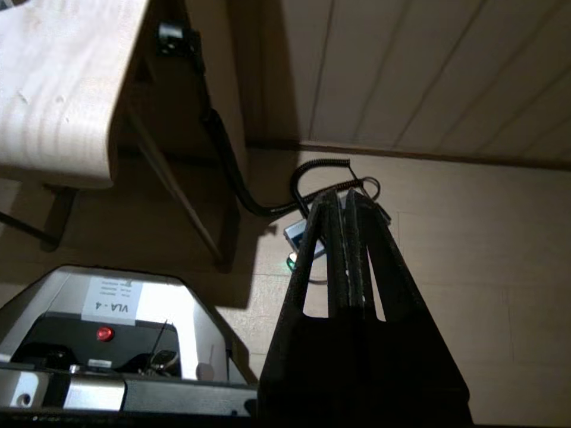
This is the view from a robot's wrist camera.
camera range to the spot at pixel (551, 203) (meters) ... 1.079
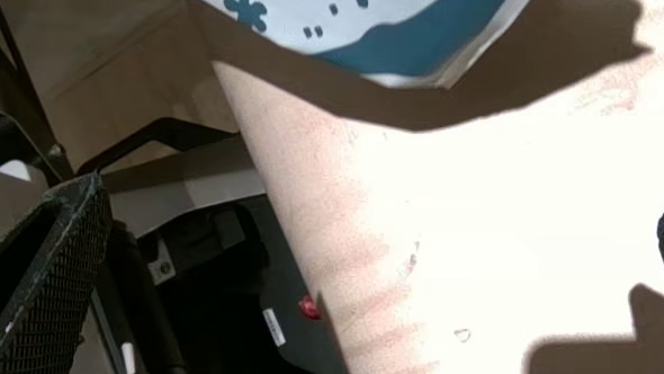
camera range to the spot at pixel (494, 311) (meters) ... 0.214
